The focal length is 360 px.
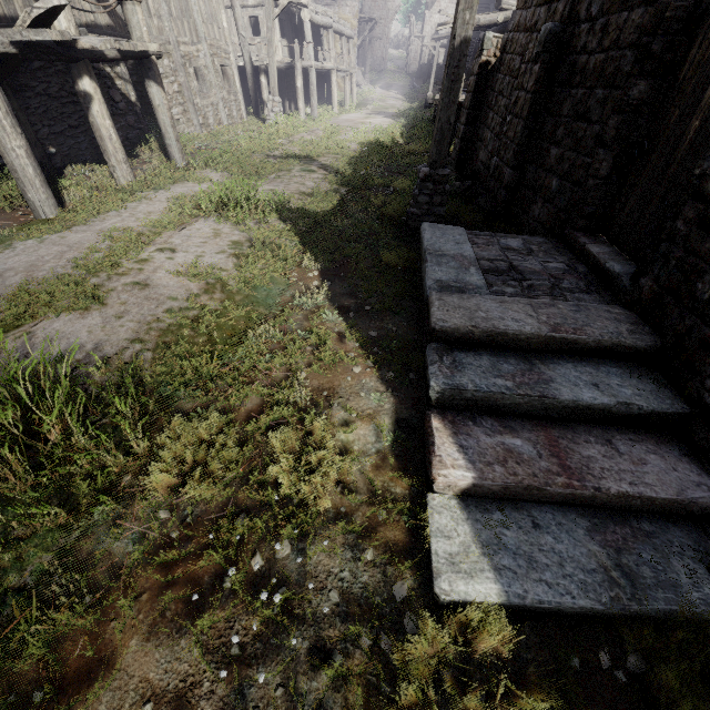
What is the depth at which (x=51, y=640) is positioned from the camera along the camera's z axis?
219 cm

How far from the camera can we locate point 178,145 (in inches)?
393

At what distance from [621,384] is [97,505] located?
467 cm

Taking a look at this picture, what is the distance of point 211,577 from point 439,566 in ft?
5.23

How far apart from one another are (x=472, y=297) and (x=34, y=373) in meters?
4.43

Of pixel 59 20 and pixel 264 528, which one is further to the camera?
pixel 59 20

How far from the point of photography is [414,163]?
1270cm

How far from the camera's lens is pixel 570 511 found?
9.43 feet

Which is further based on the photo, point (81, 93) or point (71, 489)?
point (81, 93)

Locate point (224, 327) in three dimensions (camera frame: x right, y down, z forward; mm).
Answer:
(-1599, -333, 4355)

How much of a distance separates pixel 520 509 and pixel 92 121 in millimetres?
10469

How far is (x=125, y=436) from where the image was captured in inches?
118

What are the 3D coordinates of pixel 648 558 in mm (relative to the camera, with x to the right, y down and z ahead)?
(2184, 1515, 2643)

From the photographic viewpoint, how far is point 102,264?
5203mm

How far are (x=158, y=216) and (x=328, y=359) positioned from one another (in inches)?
199

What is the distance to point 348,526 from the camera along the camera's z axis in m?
2.80

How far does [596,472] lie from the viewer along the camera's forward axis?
9.48ft

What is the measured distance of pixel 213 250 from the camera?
5734 mm

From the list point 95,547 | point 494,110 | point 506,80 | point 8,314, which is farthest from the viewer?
point 494,110

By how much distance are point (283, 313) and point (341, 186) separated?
20.1 feet

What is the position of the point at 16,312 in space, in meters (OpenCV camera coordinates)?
(-3.98, -0.50, 4.17)

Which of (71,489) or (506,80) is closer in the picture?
(71,489)

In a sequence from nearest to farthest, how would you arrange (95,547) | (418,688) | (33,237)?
(418,688)
(95,547)
(33,237)
